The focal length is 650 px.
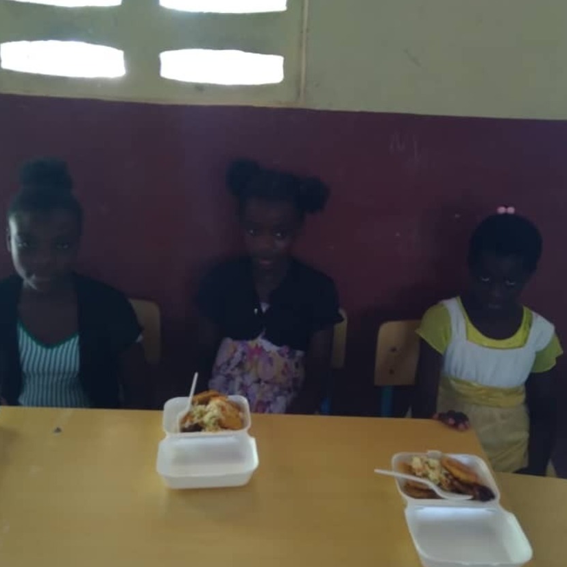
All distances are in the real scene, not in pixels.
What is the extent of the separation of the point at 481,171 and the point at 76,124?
3.27 feet

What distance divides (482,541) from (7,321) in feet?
3.64

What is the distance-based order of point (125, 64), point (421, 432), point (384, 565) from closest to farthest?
point (384, 565)
point (421, 432)
point (125, 64)

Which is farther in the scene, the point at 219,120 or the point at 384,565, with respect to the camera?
the point at 219,120

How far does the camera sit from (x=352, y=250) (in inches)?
67.3

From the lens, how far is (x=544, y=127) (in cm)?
161

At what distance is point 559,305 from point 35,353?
4.45 feet

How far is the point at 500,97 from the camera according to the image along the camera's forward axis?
1585mm

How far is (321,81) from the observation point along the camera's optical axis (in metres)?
1.55

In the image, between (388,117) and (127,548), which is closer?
(127,548)

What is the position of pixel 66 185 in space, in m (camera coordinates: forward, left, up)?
(1.51, 0.50, 0.23)

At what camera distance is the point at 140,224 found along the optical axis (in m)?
1.68

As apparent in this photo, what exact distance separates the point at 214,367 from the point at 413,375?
514 mm

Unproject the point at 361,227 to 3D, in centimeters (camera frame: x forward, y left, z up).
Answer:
(169, -20, 14)

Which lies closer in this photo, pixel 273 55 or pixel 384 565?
pixel 384 565

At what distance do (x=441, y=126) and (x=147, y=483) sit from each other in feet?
3.54

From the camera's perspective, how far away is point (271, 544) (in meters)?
0.91

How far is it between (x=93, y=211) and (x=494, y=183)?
3.33ft

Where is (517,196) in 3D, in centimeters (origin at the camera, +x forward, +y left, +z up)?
(167, -59, 22)

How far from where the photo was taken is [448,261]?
5.67 feet

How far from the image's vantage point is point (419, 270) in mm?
1736

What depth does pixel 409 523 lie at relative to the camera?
3.09 ft

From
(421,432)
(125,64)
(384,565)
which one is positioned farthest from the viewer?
(125,64)
